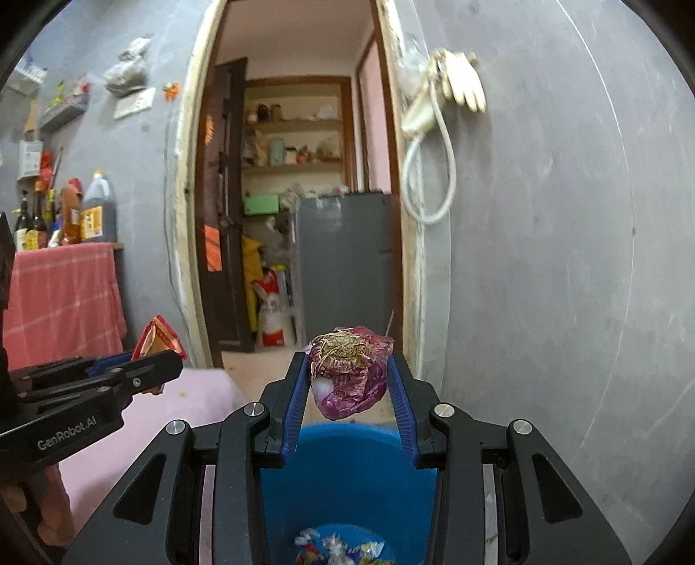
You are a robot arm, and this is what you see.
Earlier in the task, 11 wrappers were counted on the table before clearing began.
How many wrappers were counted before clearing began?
There were 11 wrappers counted.
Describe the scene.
A gripper holds a purple, papery onion above a blue bin with crumpled wrappers inside. Another gripper on the left holds a red wrapper near a table with a pale cover. Behind them are grey walls, bottles on a ledge, and a doorway showing shelves and a grey cabinet or fridge.
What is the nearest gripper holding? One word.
Onion
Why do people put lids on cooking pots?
A lid traps heat and steam, so food cooks faster.
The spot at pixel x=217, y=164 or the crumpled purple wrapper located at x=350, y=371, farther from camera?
Of the spot at pixel x=217, y=164 and the crumpled purple wrapper located at x=350, y=371, the one sitting further away is the spot at pixel x=217, y=164.
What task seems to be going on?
Waste items seem to be getting dropped into a bin.
